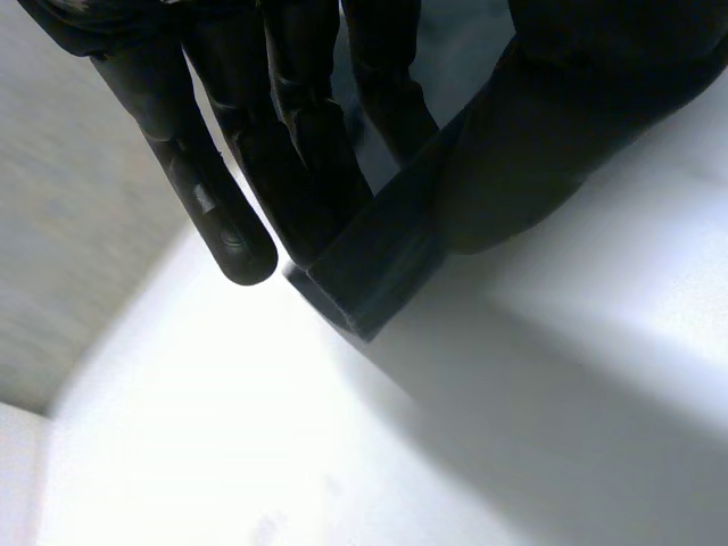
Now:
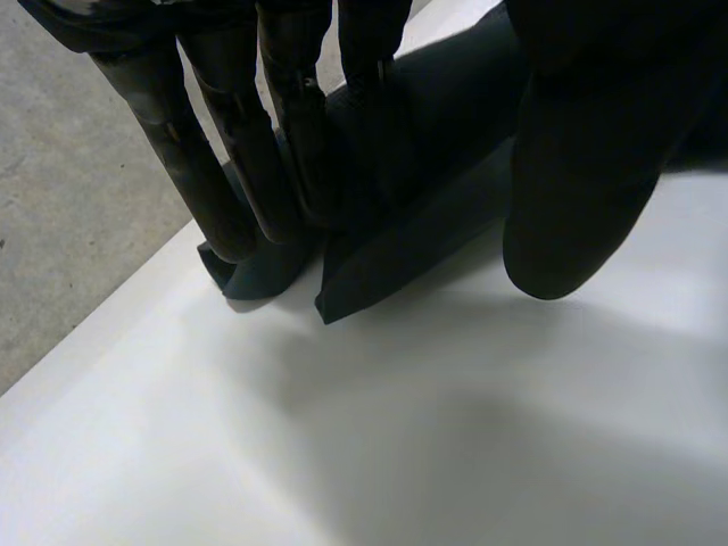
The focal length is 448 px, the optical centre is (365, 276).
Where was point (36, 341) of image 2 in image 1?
[160, 254]
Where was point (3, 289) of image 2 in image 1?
[138, 223]
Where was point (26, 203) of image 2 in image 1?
[140, 168]
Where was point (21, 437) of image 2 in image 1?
[169, 305]
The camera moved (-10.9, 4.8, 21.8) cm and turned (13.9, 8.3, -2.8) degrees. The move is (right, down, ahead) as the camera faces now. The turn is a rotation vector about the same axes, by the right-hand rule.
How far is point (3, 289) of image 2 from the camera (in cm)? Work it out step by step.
Match in image 1: (138, 223)
Lens distortion: small
Corrected for the turn = (138, 223) rotated by (-13.9, -8.3, 2.8) degrees = (50, 319)
Shift in x = 50 − 3 = 47 px
Pixels from centre = 50 − 365 = -315 px
Depth = (focal length × move right − pixels from centre × move ahead) ÷ shift = (448 × (-10.9) − (-315) × 21.8) ÷ 47 = (-4883.2 − (-6867)) ÷ 47 = 1983.8 ÷ 47 = 42.2 cm
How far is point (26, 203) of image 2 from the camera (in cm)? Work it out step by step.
Match in image 1: (140, 168)
Lens distortion: small
Corrected for the turn = (140, 168) rotated by (-13.9, -8.3, 2.8) degrees = (64, 261)
Shift in y = 261 − 203 = 58 px
Pixels from centre = 261 − 276 = -15 px
Depth = (focal length × move down − pixels from centre × move ahead) ÷ shift = (448 × 4.8 − (-15) × 21.8) ÷ 58 = (2150.4 − (-327)) ÷ 58 = 2477.4 ÷ 58 = 42.7 cm
